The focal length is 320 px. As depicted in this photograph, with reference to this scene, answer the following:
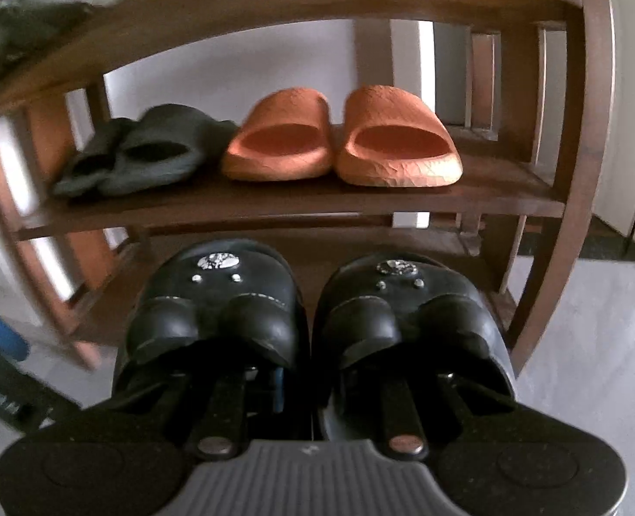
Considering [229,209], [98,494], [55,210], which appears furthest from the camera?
[55,210]

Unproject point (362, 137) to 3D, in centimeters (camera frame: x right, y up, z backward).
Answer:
(3.6, 9.6, -24.4)

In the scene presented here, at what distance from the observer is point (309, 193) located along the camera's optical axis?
241mm

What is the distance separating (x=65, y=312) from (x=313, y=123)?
1.542 feet

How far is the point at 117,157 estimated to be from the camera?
11.17 inches

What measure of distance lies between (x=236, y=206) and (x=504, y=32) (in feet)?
1.175

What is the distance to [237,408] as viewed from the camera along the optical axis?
0.064 m

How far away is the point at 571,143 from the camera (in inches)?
8.03

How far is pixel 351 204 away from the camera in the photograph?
0.234m

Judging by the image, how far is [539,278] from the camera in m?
0.272

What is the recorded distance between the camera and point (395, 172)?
0.720 ft

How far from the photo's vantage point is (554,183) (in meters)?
0.236

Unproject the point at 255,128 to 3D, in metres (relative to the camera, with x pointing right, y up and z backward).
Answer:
(-0.055, 0.115, -0.267)

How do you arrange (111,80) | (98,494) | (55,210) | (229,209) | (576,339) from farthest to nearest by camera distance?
(111,80), (576,339), (55,210), (229,209), (98,494)

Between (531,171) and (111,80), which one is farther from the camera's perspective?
(111,80)

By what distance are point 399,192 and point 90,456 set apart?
0.758 ft

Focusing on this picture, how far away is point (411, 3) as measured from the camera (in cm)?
24.9

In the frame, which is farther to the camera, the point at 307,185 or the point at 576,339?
the point at 576,339

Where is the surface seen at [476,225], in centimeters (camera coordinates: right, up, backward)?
(27.1, 5.8, -50.5)

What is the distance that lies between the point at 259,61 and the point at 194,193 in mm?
380

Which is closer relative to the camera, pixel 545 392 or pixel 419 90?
pixel 545 392

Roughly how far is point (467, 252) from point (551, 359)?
0.747 feet

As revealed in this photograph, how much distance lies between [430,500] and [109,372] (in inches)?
22.55
